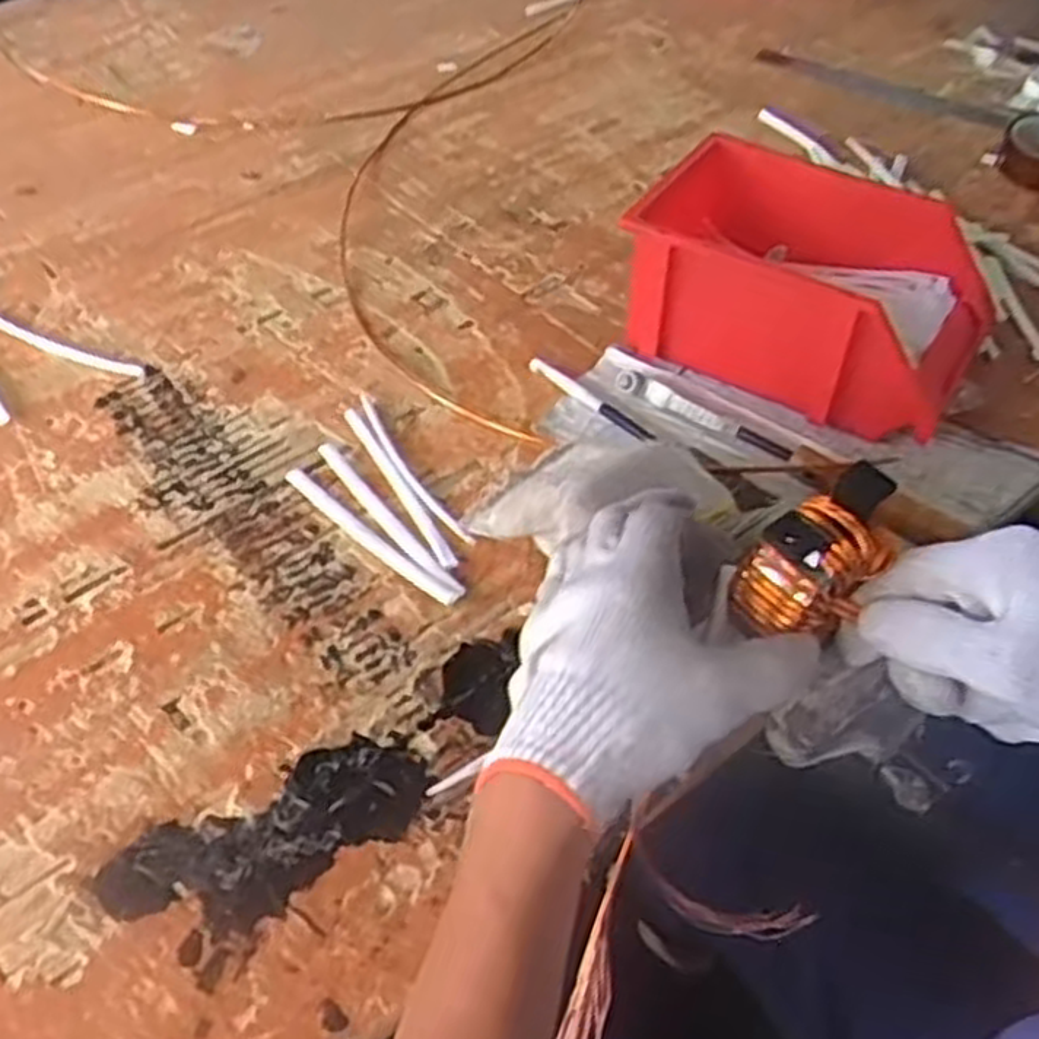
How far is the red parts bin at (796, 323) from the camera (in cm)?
75.4
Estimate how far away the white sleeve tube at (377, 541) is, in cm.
68.8
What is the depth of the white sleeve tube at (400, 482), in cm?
71.5
